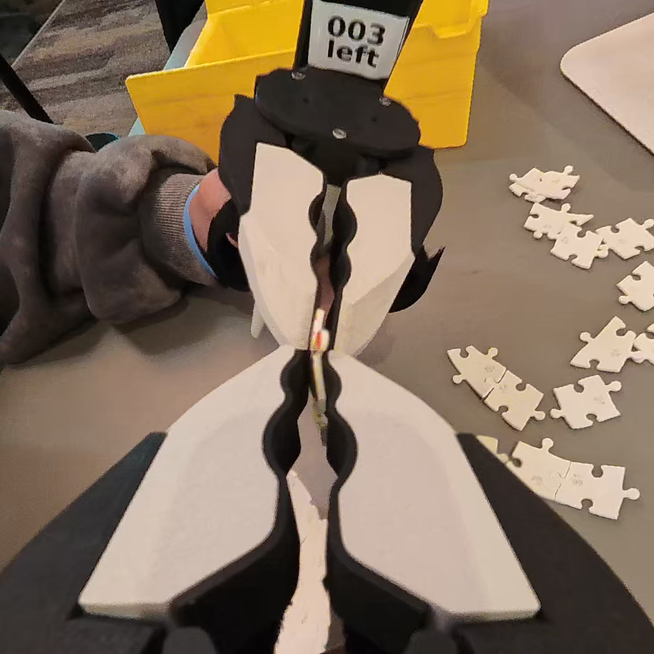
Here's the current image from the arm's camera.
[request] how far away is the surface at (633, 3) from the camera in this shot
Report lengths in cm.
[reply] Approximately 47.7 cm.
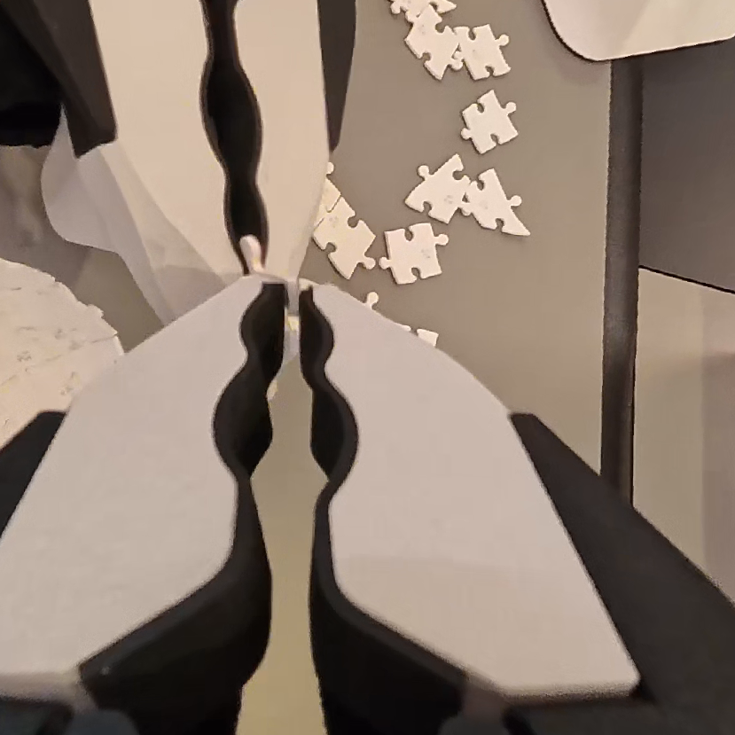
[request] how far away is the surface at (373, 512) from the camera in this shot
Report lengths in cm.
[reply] Approximately 8.1 cm.
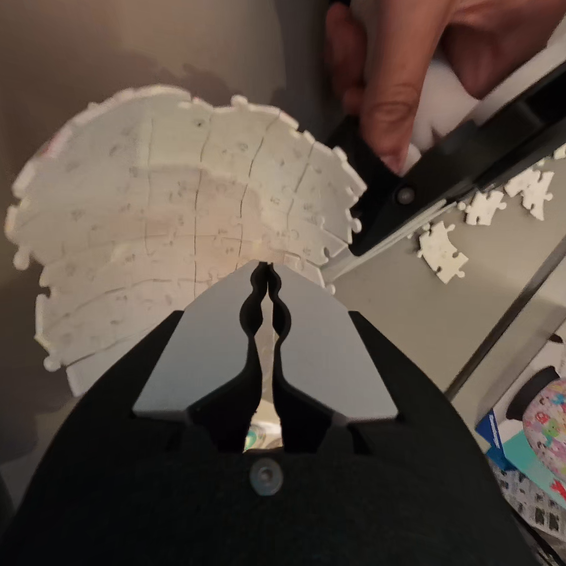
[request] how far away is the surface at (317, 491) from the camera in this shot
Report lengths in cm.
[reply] Approximately 4.7 cm.
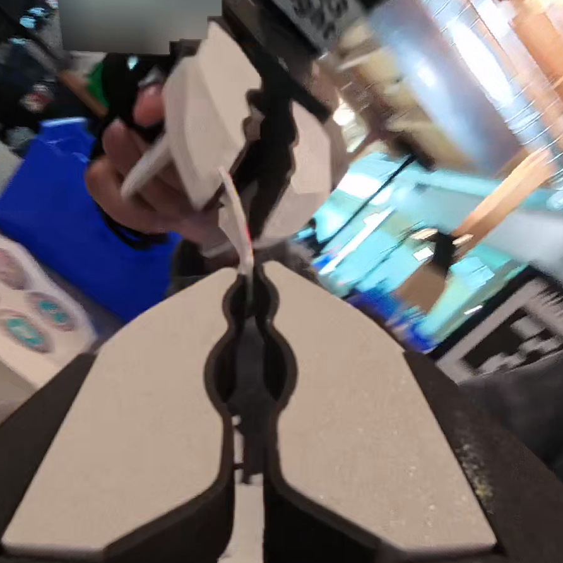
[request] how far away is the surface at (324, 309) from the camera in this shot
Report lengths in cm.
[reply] Approximately 10.7 cm.
